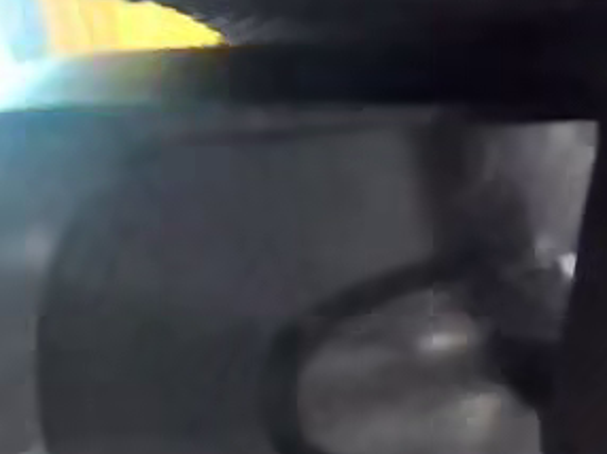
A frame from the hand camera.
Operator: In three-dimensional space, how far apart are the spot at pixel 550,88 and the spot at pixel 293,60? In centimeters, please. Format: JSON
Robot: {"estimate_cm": 3.2}
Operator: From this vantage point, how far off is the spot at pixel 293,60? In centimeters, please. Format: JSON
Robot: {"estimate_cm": 8.0}
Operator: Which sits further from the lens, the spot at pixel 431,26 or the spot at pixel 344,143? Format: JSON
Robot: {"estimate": "spot at pixel 344,143"}
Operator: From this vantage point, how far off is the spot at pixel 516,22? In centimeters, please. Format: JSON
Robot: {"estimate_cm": 5.9}
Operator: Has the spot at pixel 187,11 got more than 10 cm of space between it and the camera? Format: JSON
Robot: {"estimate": false}
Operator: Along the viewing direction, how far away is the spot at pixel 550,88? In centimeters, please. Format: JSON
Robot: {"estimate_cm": 7.2}
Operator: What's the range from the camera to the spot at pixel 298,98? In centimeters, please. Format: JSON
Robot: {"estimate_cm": 8.1}
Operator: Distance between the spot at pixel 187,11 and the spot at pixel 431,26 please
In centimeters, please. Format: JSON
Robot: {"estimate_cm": 2.7}
